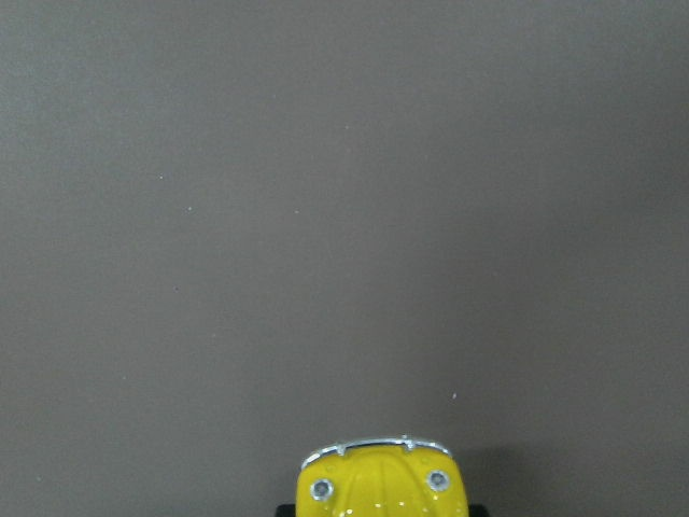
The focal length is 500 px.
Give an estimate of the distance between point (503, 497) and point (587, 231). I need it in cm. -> 11.8
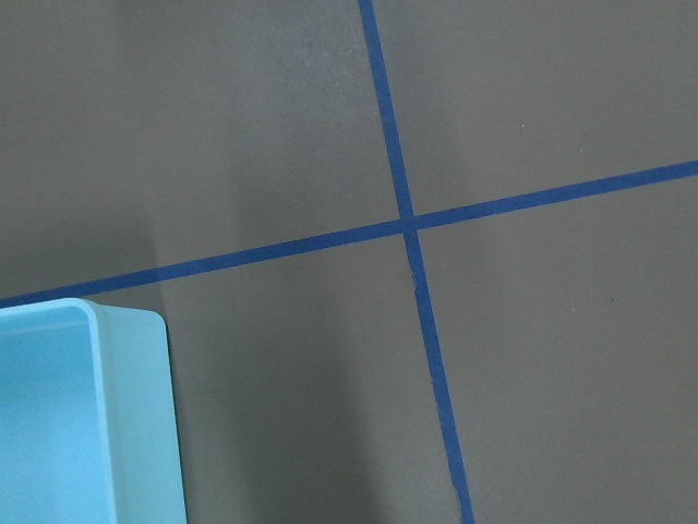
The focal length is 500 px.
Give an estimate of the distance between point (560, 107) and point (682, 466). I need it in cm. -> 26.6
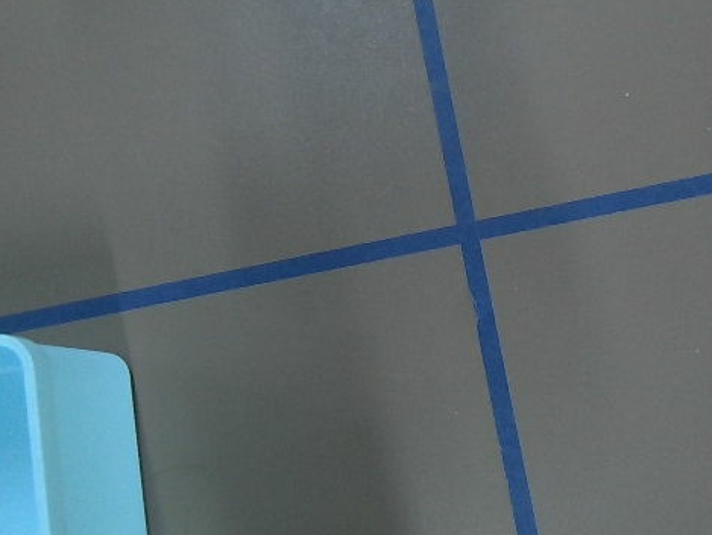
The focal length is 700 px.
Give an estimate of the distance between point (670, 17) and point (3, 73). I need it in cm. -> 36.7
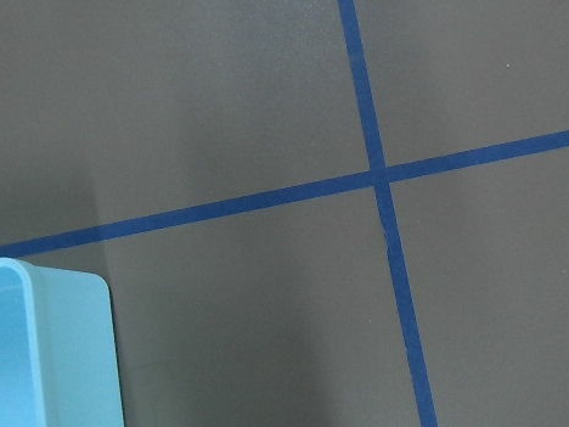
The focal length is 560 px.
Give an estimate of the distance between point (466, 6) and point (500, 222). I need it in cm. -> 14.4
